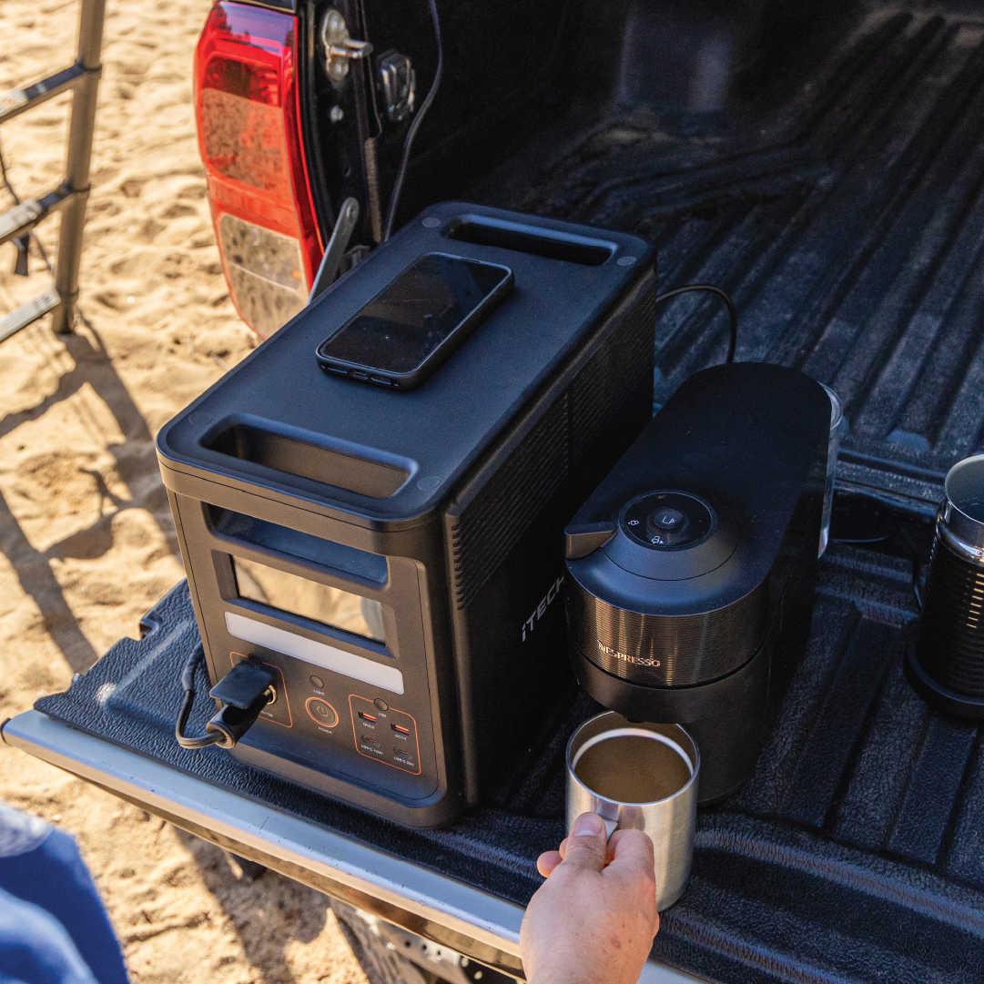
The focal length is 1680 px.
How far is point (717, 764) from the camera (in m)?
1.132
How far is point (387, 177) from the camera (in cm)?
145.6
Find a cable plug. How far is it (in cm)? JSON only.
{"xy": [233, 699], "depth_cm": 111.6}
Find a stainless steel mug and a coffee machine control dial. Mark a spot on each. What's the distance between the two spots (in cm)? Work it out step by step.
Stainless steel mug: pixel (638, 789), depth ≈ 110.7 cm
Coffee machine control dial: pixel (668, 521), depth ≈ 105.5 cm
Gap in the image plane ≈ 17.8 cm
Depth gap = 110.7 − 105.5 = 5.2 cm
Distance = √(gap in the image plane² + depth gap²) = √(17.8² + 5.2²) = 18.5 cm
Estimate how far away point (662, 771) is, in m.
1.098
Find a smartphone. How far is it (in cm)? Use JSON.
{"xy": [415, 322], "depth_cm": 112.1}
